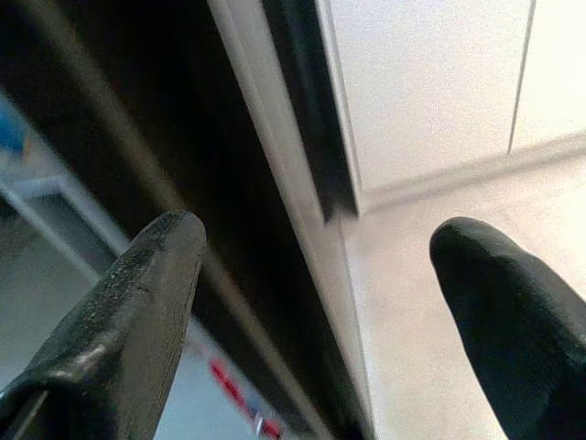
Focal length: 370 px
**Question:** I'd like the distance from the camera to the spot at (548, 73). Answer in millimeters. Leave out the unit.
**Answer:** 861

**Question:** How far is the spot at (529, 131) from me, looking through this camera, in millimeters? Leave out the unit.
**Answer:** 949

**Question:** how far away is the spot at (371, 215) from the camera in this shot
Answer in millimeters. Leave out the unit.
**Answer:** 1085

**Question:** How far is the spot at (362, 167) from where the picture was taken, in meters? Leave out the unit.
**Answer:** 0.964

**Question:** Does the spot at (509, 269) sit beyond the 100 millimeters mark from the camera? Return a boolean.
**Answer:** False

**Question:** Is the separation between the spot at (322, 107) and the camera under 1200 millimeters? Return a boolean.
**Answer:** True

